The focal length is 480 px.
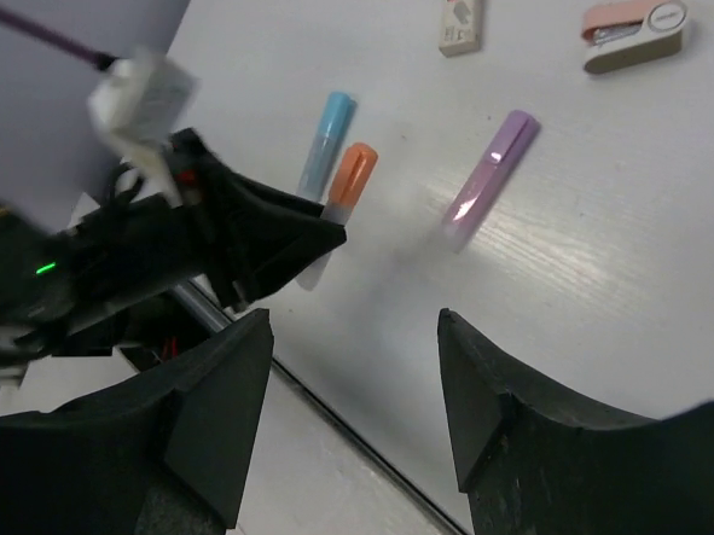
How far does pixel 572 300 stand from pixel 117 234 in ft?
0.945

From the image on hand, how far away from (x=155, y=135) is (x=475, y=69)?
10.58 inches

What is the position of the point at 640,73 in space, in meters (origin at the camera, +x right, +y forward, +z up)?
(0.196, 0.315, 0.134)

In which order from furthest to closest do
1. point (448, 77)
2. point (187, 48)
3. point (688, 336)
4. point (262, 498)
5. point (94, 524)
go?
1. point (187, 48)
2. point (262, 498)
3. point (448, 77)
4. point (688, 336)
5. point (94, 524)

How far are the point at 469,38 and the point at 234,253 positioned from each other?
26.0 centimetres

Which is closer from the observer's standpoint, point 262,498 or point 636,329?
point 636,329

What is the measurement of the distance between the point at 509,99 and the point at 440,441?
271 millimetres

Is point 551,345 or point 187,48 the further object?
point 187,48

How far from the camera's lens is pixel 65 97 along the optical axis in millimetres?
643

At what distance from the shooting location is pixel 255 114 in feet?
1.754

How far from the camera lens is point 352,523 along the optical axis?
0.386 meters

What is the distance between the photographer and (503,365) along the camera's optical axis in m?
0.097

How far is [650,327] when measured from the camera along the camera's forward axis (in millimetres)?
292

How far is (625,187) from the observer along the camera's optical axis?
31.1 centimetres

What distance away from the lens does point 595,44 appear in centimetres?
32.0

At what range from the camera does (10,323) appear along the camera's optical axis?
215mm

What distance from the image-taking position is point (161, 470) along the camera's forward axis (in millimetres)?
75

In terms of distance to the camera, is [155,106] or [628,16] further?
[628,16]

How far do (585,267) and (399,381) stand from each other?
16.7 cm

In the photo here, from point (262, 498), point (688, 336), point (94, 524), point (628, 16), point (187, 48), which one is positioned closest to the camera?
point (94, 524)

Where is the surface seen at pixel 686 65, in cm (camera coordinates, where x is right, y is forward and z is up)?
(21.7, 30.0, 13.3)

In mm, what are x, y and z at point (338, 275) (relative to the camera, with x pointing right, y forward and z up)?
(-16, 435, -8)

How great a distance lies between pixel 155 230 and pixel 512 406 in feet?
0.784
